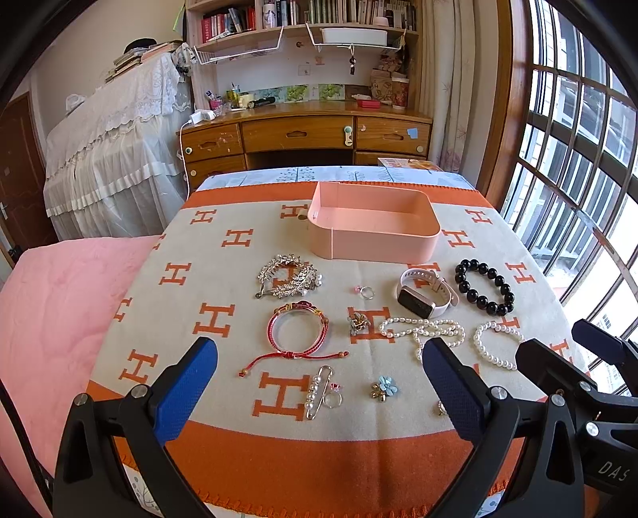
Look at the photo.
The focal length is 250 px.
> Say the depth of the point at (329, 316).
257 millimetres
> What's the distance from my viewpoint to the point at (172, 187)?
1071 millimetres
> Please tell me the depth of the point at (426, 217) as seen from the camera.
343 millimetres
